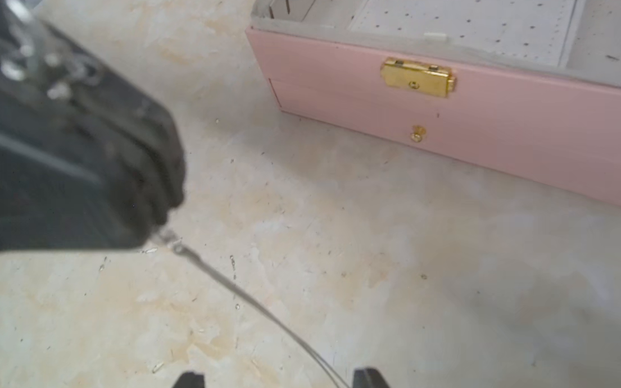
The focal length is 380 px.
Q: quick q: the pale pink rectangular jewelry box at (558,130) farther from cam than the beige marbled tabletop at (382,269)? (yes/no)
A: no
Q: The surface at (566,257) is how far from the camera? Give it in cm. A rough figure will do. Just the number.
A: 21
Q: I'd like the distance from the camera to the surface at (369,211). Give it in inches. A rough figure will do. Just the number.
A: 10
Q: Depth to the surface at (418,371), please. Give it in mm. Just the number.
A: 203
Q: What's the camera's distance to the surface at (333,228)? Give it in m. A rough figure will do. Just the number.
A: 0.24
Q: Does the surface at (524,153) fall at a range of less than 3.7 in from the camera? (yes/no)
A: no
